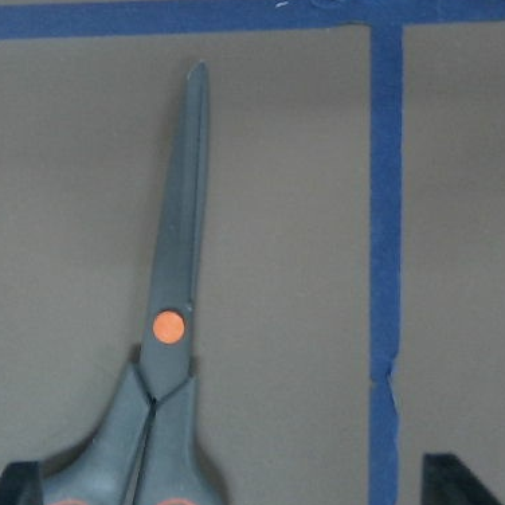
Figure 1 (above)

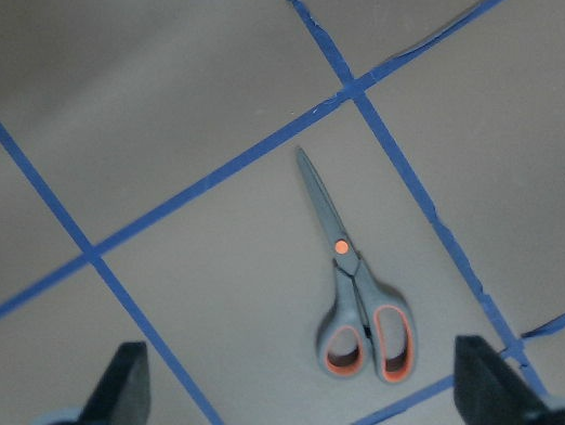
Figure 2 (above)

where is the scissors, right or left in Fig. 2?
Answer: right
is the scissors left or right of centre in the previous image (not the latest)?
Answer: left
